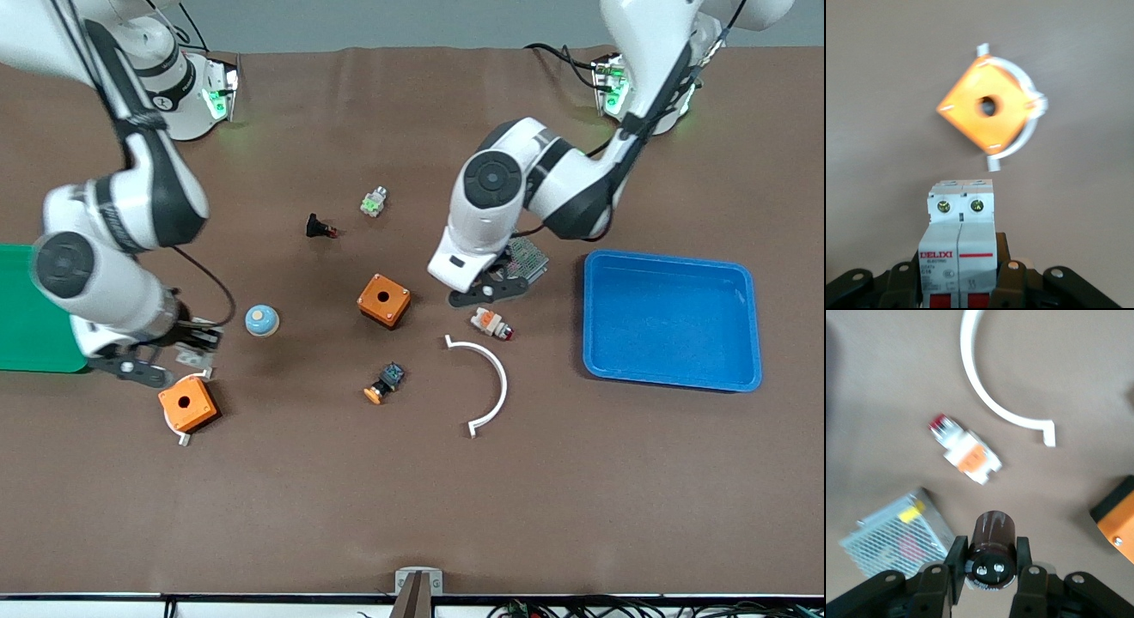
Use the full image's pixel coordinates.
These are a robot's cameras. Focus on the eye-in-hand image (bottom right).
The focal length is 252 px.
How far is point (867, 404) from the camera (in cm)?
27.9
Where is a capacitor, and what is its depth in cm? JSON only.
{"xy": [992, 548], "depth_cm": 13.7}
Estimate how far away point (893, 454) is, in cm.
29.2
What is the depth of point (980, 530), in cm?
15.8
